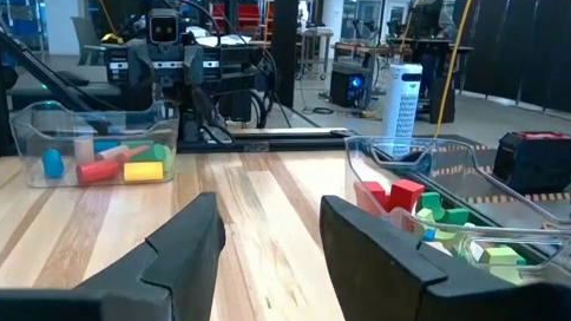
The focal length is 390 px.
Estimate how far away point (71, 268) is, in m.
0.40
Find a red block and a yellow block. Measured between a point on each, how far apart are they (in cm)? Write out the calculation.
Red block: pixel (373, 188), depth ≈ 49.7 cm
Yellow block: pixel (139, 171), depth ≈ 61.6 cm
Offset in the image plane ≈ 33.1 cm
Depth offset = 61.6 - 49.7 = 11.9 cm
Straight-line distance = sqrt(offset in the image plane^2 + depth offset^2) = sqrt(33.1^2 + 11.9^2) = 35.2 cm
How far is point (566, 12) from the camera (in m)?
4.71
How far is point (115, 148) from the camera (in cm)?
61.4
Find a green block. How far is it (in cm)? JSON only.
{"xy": [431, 201], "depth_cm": 52.2}
